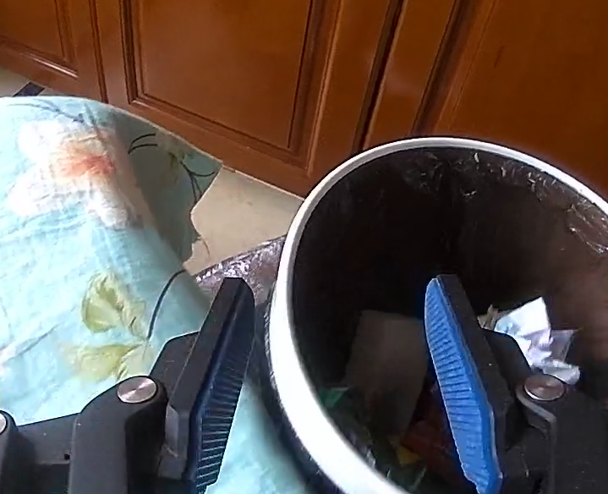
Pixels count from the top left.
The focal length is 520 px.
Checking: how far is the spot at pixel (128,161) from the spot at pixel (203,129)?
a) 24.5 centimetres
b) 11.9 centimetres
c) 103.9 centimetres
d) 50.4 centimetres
d

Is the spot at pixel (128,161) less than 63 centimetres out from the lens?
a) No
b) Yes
b

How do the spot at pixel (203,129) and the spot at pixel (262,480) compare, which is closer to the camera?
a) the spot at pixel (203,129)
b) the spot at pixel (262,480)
b

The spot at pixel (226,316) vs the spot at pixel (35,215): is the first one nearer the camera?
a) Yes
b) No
a

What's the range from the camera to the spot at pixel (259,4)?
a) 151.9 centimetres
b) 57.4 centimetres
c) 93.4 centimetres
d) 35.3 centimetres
b

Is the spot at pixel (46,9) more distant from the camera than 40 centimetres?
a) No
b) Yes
b

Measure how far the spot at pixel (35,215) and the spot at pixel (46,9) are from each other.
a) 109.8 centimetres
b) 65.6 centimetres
b

